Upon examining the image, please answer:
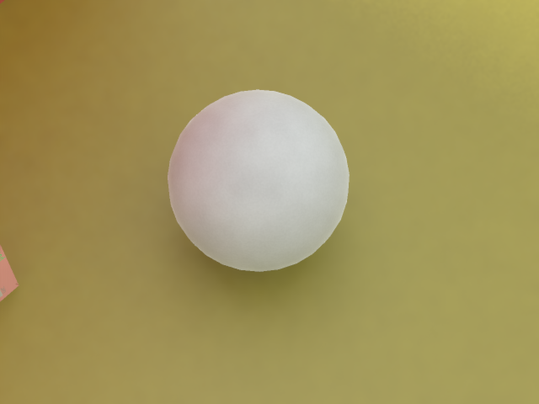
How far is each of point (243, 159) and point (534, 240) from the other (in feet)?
0.437

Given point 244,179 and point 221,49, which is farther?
point 221,49

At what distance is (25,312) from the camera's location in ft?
1.520

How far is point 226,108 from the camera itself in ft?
1.418

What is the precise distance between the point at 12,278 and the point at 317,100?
14.7cm

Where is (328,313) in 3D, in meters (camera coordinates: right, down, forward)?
(0.023, 0.043, 0.464)

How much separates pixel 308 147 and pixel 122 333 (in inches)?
4.13

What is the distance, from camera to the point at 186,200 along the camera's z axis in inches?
16.97

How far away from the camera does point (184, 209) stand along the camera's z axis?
1.424ft

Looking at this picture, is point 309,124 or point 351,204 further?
point 351,204

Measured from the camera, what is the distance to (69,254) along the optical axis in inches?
18.69

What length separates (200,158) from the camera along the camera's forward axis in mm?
426

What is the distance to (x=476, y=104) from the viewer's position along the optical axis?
50.8 centimetres

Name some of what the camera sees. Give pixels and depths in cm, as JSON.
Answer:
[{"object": "ball", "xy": [258, 180], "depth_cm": 41.8}]

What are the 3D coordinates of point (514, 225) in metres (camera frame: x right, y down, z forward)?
(0.099, 0.010, 0.482)

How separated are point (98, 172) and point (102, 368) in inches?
3.31

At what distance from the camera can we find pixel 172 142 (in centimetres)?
49.8

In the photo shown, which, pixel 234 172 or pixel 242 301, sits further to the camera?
pixel 242 301
